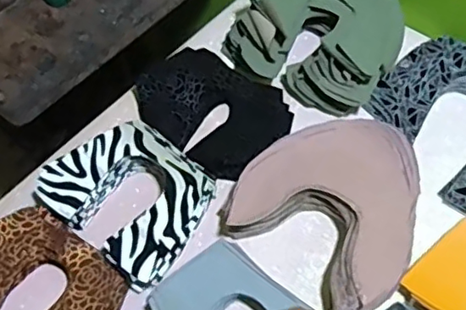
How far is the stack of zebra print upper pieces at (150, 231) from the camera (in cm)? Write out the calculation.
Edge pixels: (45, 164), (167, 273)
True size: about 17.3 cm
Apparent size = sqrt((167 - 45)^2 + (273 - 164)^2) = 164 px
Focal length: about 590 px
Depth = focal length * true size / apparent size = 590 * 17.3 / 164 = 62.2 cm
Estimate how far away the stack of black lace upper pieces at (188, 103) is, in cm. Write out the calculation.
Edge pixels: (156, 63), (264, 150)
True size: about 16.1 cm
Apparent size = sqrt((264 - 156)^2 + (150 - 63)^2) = 139 px
Depth = focal length * true size / apparent size = 590 * 16.1 / 139 = 68.3 cm
